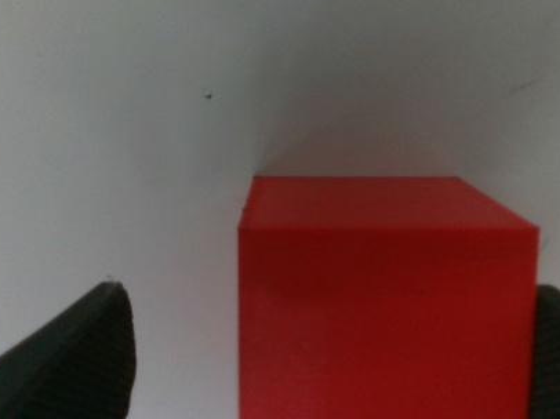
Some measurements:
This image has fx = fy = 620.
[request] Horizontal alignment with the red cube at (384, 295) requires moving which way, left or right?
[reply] right
